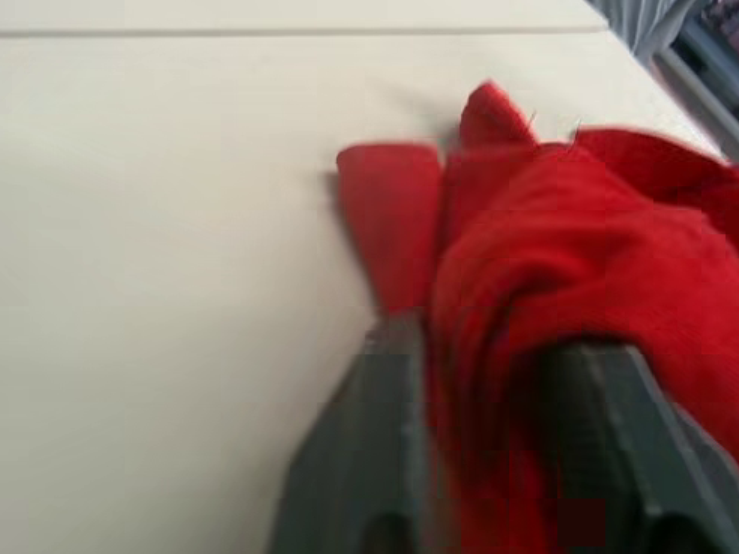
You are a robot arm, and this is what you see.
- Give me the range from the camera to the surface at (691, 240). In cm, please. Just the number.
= 9.0
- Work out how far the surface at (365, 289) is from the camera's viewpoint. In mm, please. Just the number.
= 148
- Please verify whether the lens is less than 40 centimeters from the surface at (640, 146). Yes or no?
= yes
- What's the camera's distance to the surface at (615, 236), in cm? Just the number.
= 8.7
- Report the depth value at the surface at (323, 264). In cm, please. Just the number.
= 14.6
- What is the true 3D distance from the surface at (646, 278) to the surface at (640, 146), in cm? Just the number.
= 14.1
